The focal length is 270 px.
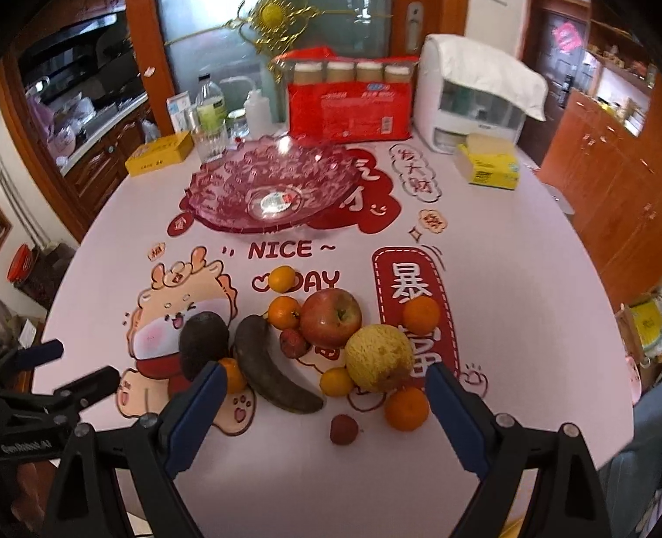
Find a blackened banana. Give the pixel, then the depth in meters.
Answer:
(273, 371), 0.238 meters

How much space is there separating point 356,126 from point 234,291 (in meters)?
0.436

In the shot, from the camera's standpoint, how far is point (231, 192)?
17.18 inches

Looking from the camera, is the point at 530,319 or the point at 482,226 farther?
the point at 482,226

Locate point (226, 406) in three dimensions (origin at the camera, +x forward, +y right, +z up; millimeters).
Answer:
(249, -115, -149)

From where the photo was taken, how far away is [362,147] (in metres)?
0.558

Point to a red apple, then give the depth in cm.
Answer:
(331,318), 26.1 cm

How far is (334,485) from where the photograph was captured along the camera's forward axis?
20.1cm

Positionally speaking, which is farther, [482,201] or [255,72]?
[255,72]

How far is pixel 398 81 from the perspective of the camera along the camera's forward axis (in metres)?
0.467

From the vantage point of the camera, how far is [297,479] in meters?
0.205

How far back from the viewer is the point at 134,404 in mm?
236

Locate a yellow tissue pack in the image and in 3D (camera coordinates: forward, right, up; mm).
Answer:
[491,164], at (458, 337, 227)

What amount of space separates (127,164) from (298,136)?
485mm

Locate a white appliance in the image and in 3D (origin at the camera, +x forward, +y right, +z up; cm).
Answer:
(478, 94), at (42.4, 32.0, 38.8)

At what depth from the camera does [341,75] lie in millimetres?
444

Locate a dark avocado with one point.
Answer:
[203,344]

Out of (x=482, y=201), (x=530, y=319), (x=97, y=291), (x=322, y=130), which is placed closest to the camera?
(x=530, y=319)

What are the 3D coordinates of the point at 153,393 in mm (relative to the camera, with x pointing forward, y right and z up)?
(248, -220, -149)

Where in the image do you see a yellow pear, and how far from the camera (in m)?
(380, 358), 0.218 m

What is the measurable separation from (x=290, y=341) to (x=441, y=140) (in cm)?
54.4

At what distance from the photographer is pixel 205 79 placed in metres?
0.470

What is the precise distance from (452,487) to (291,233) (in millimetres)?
400
